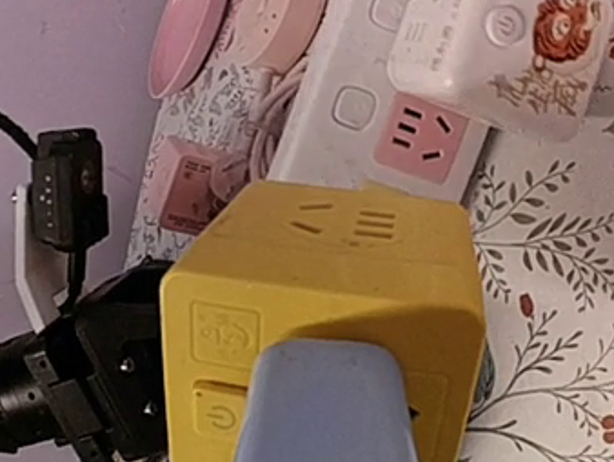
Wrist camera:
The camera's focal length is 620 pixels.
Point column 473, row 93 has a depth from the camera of 17.5 centimeters.
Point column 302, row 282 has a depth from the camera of 10.7 centimeters.
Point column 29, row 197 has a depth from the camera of 26.0 centimeters.
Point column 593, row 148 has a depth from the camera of 21.3 centimeters.
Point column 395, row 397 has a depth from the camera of 9.1 centimeters.
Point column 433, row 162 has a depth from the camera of 24.6 centimeters.
